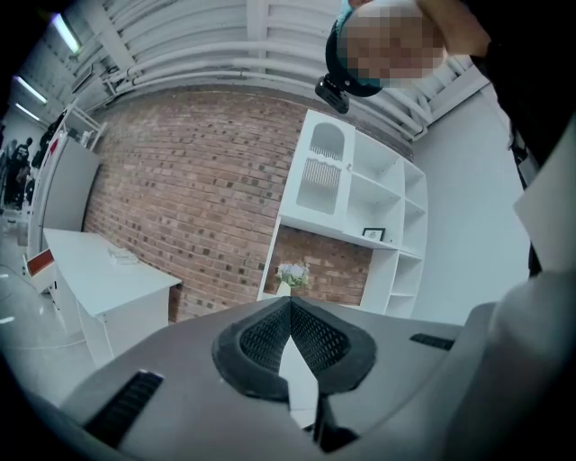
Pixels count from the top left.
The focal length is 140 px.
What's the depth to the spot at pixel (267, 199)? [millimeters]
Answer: 882 millimeters
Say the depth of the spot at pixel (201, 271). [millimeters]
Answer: 779 millimeters
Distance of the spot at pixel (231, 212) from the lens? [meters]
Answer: 0.841 meters
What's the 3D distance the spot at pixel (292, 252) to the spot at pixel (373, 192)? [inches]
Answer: 25.4 inches
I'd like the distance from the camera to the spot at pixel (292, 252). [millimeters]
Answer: 872 millimeters
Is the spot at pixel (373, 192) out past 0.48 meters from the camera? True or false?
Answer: True
